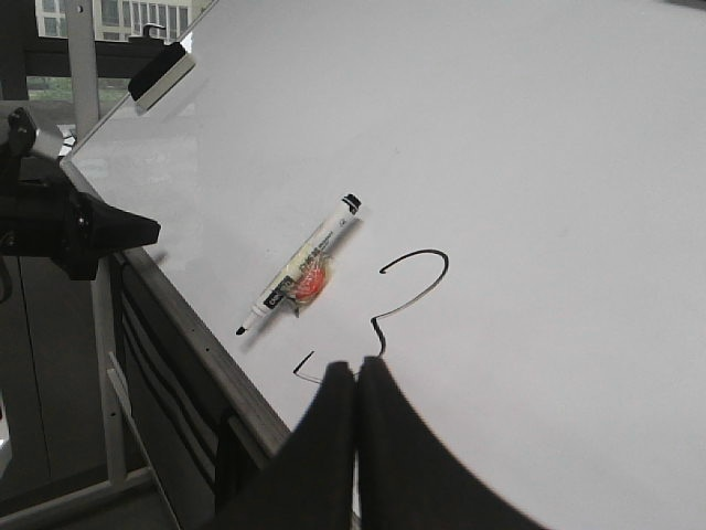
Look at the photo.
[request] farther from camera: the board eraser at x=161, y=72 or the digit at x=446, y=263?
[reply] Looks like the board eraser.
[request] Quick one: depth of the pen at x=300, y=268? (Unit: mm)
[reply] I'd say 405 mm.
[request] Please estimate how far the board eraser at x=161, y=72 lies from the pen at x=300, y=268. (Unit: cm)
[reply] roughly 55.0 cm
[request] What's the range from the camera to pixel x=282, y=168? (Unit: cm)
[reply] The camera is 53.3 cm from pixel x=282, y=168.
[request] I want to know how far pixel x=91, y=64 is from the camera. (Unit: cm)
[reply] Its depth is about 84.4 cm.
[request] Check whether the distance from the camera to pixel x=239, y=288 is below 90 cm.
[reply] Yes
